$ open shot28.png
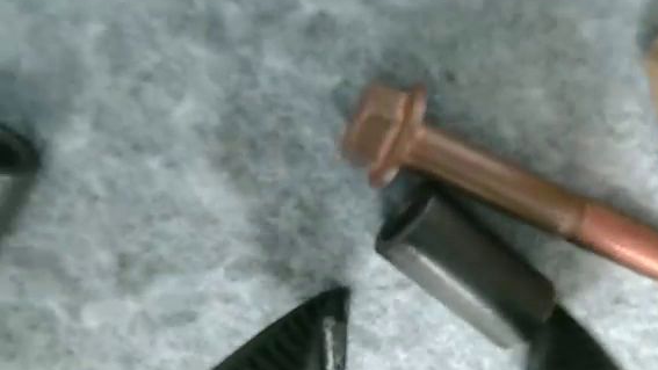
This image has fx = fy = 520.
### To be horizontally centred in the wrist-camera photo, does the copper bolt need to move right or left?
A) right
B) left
B

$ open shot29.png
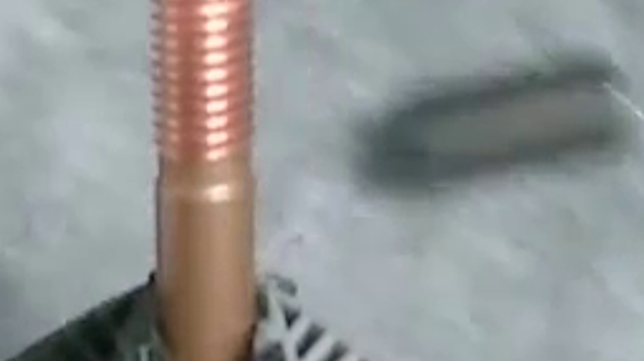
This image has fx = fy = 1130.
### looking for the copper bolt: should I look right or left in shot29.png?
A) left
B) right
A

